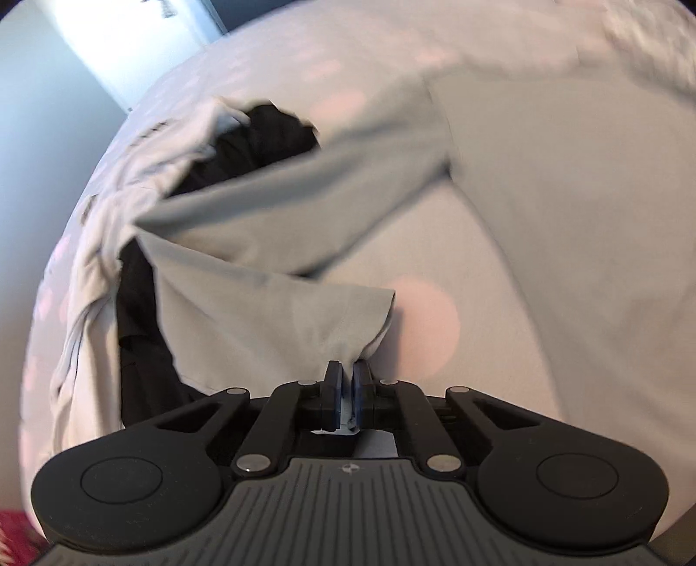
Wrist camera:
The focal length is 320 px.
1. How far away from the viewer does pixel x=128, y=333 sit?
Approximately 7.6 in
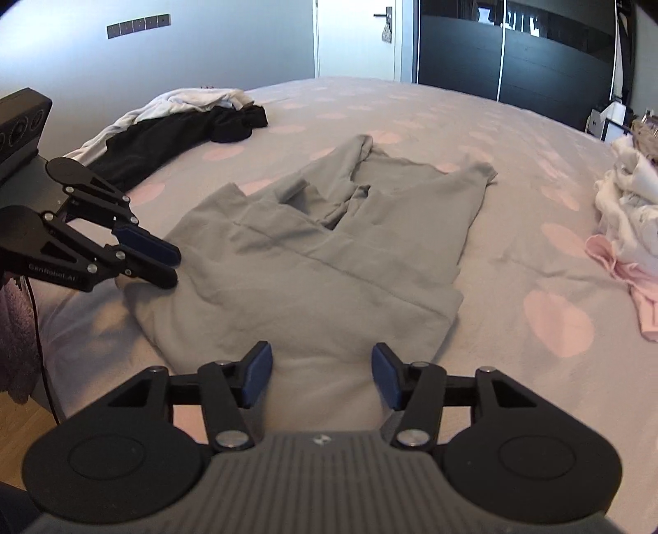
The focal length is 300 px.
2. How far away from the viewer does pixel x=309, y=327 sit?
Approximately 6.4 in
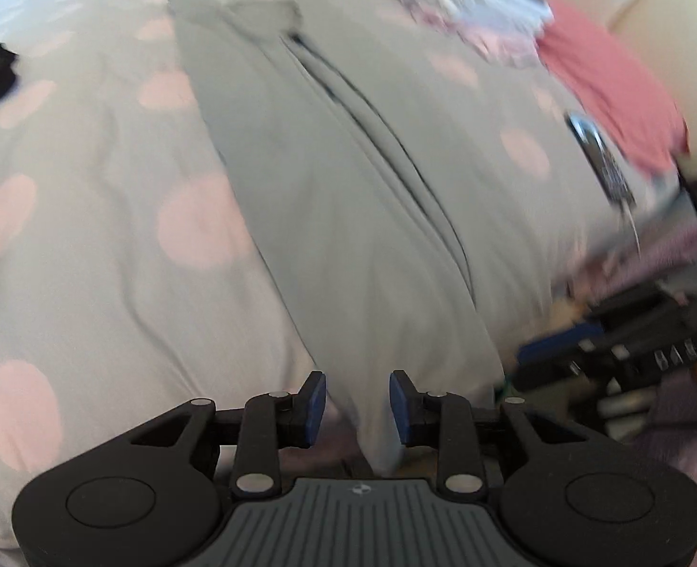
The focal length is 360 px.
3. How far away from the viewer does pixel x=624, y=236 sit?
Approximately 14.8 in
